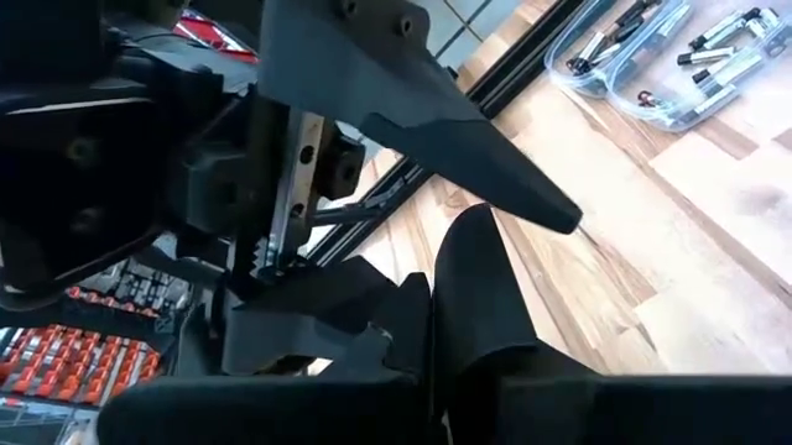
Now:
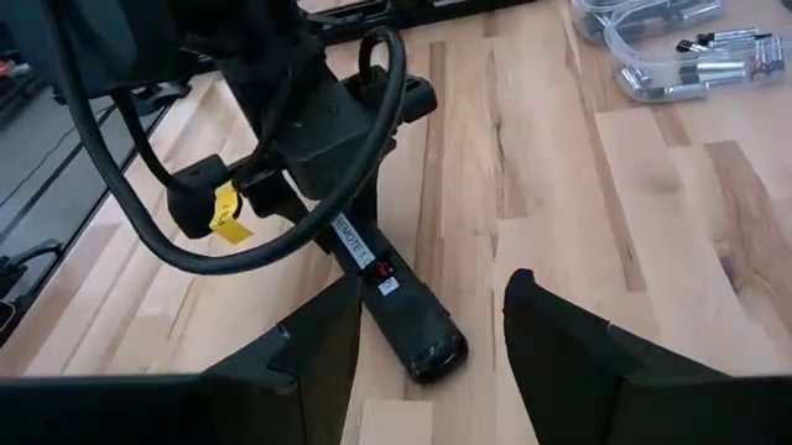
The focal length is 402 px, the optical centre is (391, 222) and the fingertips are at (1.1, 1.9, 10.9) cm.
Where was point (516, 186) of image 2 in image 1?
[627, 267]
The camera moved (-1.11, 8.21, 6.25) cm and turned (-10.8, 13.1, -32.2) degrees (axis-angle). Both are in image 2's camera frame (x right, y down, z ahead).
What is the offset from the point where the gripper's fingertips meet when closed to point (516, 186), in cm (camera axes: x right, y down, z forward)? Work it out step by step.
Same point in image 1: (627, 267)
Lens distortion: small
Corrected for the turn = (627, 267) rotated by (10.8, -13.1, 32.2) degrees = (484, 276)
Disparity in y = 276 − 186 = 90 px
Pixels from centre = 276 − 222 = 54 px
Depth = (focal length × move down − pixels from centre × move ahead) ÷ disparity = (402 × 8.21 − 54 × 6.25) ÷ 90 = (3300.42 − 337.5) ÷ 90 = 2962.92 ÷ 90 = 32.9 cm
Right of the camera = (x − centre x) × depth ÷ focal length = (516 − 391) × 32.9 ÷ 402 = 10.2 cm
Down from the camera = (y − centre y) × depth ÷ focal length = (186 − 222) × 32.9 ÷ 402 = -2.9 cm
Offset = (right, down, depth) − fingertips = (10.2, -2.9, 32.9) − (1.1, 1.9, 10.9) = (9.1, -4.8, 22.0) cm
Would the fingertips close on that exact spot? no
